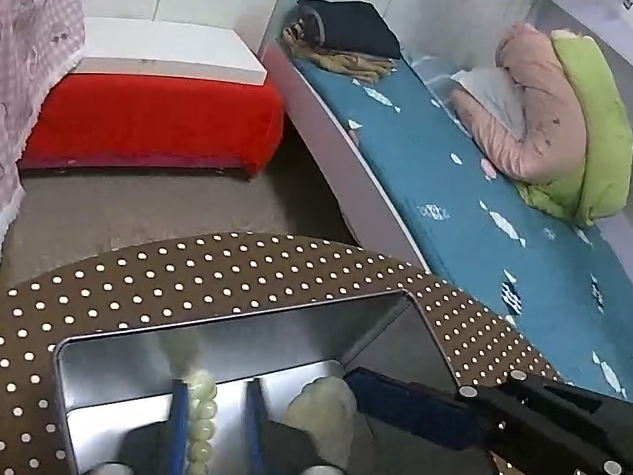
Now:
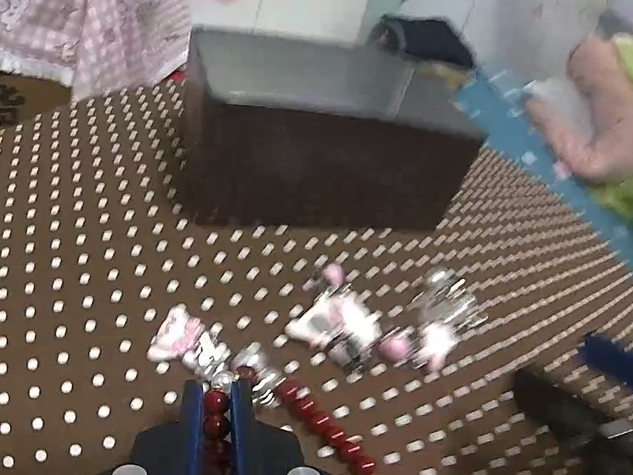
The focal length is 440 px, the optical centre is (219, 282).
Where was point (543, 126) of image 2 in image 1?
[469, 119]
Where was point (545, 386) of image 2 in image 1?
moved
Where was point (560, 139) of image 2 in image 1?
[487, 135]
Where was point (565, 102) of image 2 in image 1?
[494, 94]
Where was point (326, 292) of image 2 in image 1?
out of view
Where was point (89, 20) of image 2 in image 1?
out of view
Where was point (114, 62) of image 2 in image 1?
out of view
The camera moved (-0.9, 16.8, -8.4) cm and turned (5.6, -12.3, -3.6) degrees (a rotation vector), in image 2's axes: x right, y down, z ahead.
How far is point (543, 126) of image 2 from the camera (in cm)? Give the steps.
In image 1: (469, 119)
Lens distortion: too large to triangulate
Estimated depth ≈ 113.6 cm
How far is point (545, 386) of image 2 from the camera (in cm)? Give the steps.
In image 1: it moved, so can't triangulate
Estimated depth ≈ 11.5 cm
